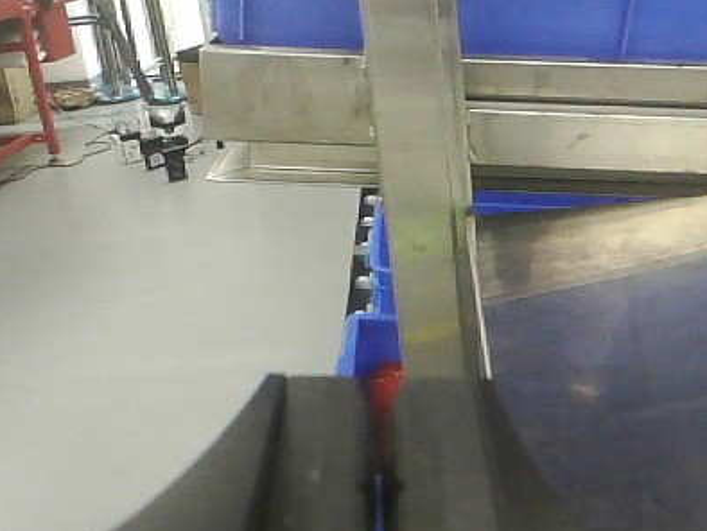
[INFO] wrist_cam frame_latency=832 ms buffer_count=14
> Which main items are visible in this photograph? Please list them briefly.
Metal frame, blue bins, floor, red stand, cables, gripper jaws.
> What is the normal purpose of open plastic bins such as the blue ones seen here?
Storing and sorting items.
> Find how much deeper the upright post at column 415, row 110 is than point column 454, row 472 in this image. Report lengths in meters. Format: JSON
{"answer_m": 0.499}
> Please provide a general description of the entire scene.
The photograph shows an indoor work area with a smooth floor, viewed past dark, blurred gripper jaws at the bottom edge. A metal frame holding blue containers occupies the upper right, with more blue bins visible behind its upright. In the background at the upper left are a red structure, cables and assorted equipment.
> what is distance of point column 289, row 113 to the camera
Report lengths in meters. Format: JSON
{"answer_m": 0.645}
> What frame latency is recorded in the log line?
The recorded frame latency is 832 ms.
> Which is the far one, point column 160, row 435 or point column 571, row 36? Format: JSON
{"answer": "point column 160, row 435"}
